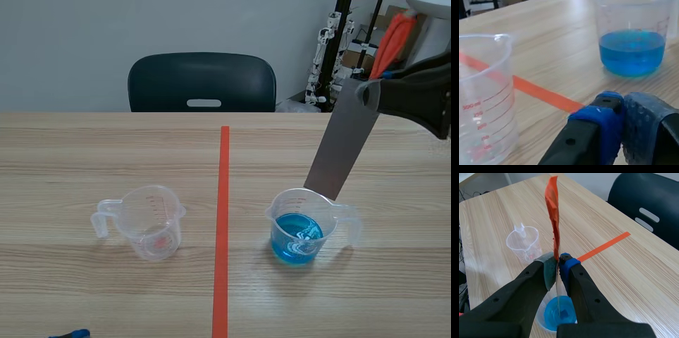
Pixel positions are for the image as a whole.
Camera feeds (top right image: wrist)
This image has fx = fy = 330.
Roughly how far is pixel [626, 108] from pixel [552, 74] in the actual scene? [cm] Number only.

28.7

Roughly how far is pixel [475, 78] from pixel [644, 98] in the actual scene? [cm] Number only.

12.7

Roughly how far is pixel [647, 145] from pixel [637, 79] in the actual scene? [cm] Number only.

27.7

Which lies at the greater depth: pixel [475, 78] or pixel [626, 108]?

pixel [475, 78]

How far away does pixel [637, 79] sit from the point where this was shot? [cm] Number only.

37.8

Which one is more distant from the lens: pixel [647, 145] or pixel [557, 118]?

pixel [557, 118]

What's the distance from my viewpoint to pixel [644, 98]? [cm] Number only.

12.0

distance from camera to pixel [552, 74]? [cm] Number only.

40.7

